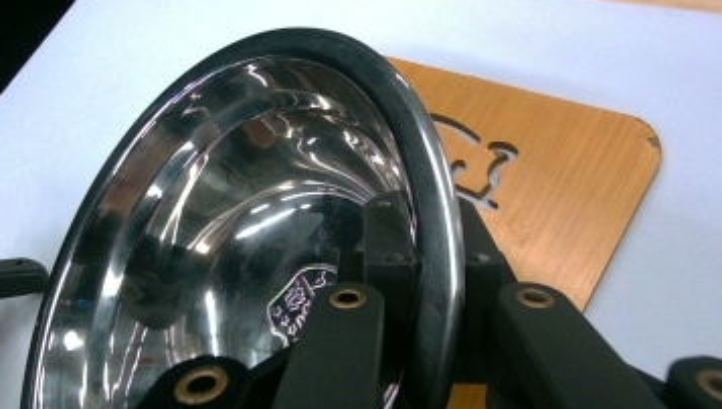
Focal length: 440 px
Query: How do the bowl at column 213, row 254 and the mat at column 559, row 181 compare, which is closer to the camera?
Result: the mat
Query: does the point at column 696, row 90 sit further than 20 cm away from the lens
(yes/no)
Result: no
Query: The point at column 597, row 31: less than 7 cm from camera? (yes/no)
Result: no
Query: What distance separates the point at column 585, row 371 from the camera?
Result: 5.4 cm
Query: Estimate depth: the point at column 429, row 361.
Result: 7.1 cm
Query: Of the two, the point at column 676, row 134 and the point at column 437, row 306, which is closest to the camera?
Result: the point at column 437, row 306
